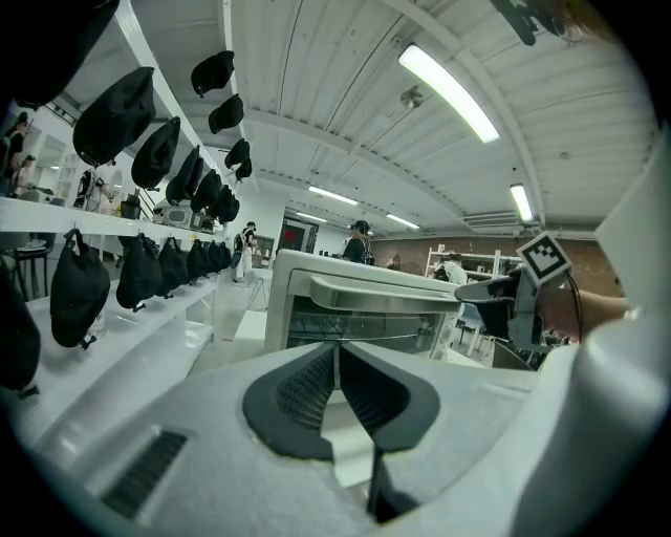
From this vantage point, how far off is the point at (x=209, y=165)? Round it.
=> It's roughly 25 inches from the lens.
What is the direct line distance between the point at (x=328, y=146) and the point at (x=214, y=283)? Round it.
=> They're about 92 inches apart.
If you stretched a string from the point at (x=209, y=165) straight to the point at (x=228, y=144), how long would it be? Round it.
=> 26 inches or so.
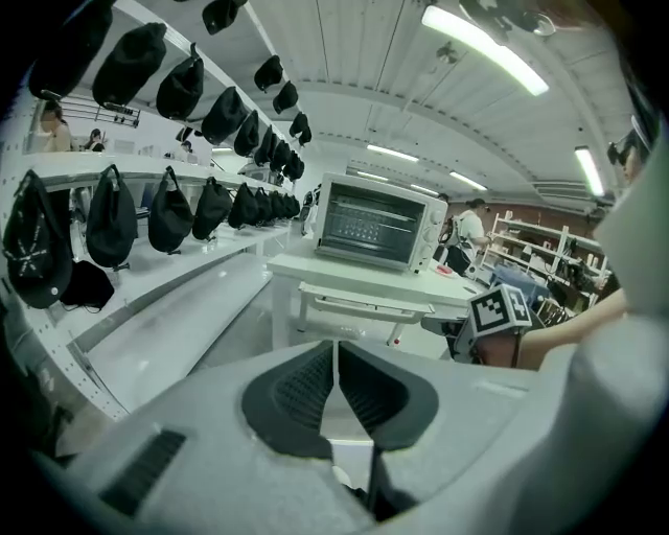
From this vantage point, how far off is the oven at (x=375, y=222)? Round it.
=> It's roughly 20 inches from the lens.
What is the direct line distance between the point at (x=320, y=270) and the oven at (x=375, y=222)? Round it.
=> They're about 10 inches apart.
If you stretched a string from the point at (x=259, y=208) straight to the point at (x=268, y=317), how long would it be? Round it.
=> 34 inches or so.
